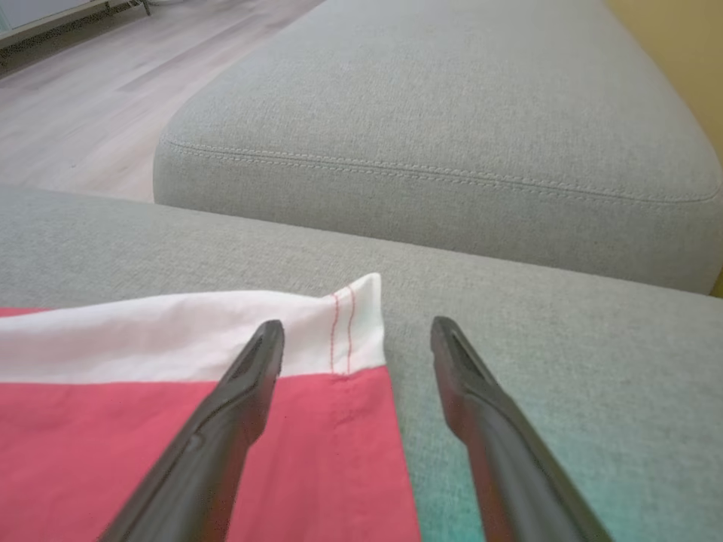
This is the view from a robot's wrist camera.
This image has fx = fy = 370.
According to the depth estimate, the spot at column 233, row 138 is 311 mm from the camera.
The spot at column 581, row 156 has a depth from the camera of 286 mm.
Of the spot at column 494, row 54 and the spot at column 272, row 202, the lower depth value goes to the spot at column 272, row 202.
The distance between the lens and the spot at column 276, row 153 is 305 mm.
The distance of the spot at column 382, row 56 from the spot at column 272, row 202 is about 217 mm.
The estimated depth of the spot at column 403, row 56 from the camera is 413 mm.
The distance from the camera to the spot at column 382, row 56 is 415 mm.
